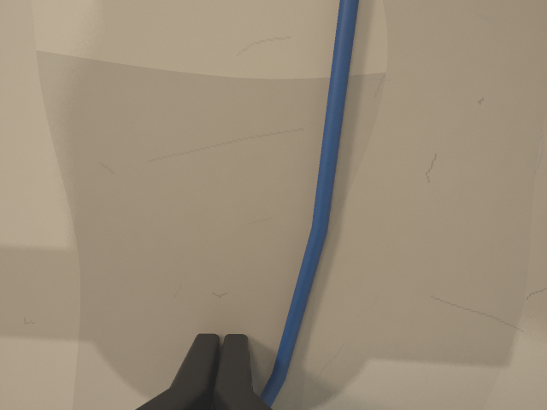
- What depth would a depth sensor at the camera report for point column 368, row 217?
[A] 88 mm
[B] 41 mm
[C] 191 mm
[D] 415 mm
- A
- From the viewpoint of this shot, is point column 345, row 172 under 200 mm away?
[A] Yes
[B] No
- A
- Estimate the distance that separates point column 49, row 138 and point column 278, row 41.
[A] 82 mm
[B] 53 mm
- B
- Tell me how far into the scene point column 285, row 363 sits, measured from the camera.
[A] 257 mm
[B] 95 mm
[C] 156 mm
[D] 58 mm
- B
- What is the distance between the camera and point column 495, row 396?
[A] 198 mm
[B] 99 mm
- B
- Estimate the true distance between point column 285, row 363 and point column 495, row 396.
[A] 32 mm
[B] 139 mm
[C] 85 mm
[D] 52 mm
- D
